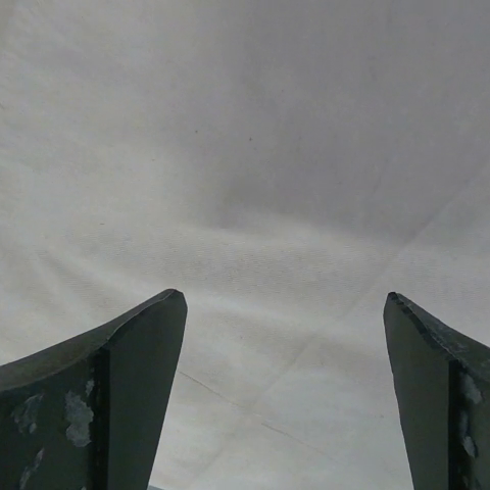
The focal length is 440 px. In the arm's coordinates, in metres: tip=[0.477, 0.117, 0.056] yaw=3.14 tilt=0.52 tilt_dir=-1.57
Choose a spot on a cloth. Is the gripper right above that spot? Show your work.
Cloth: pixel (288, 157)
Spot straight below the gripper: (287, 256)
Gap right in the picture ≈ 0.001 m
Gap up in the picture ≈ 0.042 m
Picture right, in the arm's axes = (cos(yaw), sin(yaw)) = (cos(3.14), sin(3.14)) = (-1.000, 0.002)
Picture up, in the arm's axes = (-sin(yaw), cos(yaw)) = (-0.002, -1.000)
Move = gap right × picture right + gap up × picture up = 0.001 × (-1.000, 0.002) + 0.042 × (-0.002, -1.000) = (-0.001, -0.042) m
Target = tip + move = (0.477, 0.117) + (-0.001, -0.042) = (0.476, 0.075) m
Distance to move = √((-0.001)² + (-0.042)²) = 0.042 m
Lined up (within 0.02 m)? 0.042 ≥ 0.02, so no
